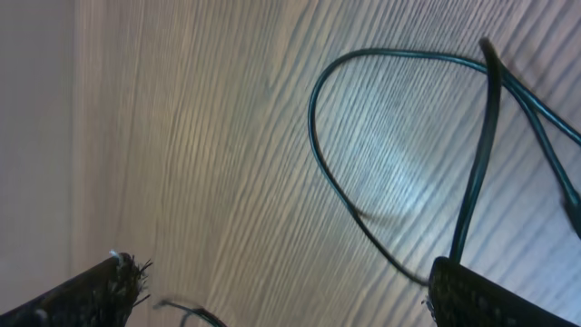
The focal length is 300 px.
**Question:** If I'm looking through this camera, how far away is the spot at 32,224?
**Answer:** ~53.7 centimeters

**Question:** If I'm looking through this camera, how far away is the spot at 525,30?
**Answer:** ~17.6 centimeters

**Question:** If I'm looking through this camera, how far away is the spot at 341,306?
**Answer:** ~28.3 centimeters

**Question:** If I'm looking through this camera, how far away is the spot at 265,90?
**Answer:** ~28.4 centimeters

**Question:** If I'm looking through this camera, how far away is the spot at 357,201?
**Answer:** ~25.4 centimeters

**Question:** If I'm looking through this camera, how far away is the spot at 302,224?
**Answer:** ~28.9 centimeters

